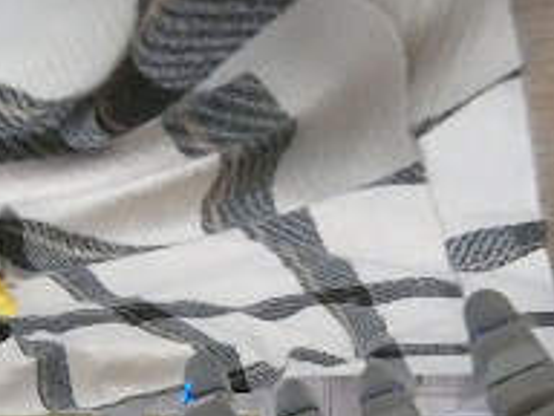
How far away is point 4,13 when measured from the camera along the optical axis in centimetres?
22.0

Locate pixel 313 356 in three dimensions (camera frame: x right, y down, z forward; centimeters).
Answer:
(3.1, 12.8, 58.3)

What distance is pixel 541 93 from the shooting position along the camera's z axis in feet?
0.85

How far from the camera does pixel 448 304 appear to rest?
45.5cm

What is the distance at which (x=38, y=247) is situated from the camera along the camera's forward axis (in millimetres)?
350

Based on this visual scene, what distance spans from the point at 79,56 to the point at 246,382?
1.414 feet

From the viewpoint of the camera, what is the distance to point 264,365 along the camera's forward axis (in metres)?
0.60

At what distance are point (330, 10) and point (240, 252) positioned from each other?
18.3 cm

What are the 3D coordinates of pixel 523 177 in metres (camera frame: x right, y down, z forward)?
(0.108, -0.009, 0.306)

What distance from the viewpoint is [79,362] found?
1.956 ft

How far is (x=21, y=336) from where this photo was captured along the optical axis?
22.62 inches

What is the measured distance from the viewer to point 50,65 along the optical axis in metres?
0.24

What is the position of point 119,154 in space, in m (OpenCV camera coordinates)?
(-0.068, -0.019, 0.276)

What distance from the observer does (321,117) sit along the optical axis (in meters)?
0.25

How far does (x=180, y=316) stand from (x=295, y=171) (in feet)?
0.93
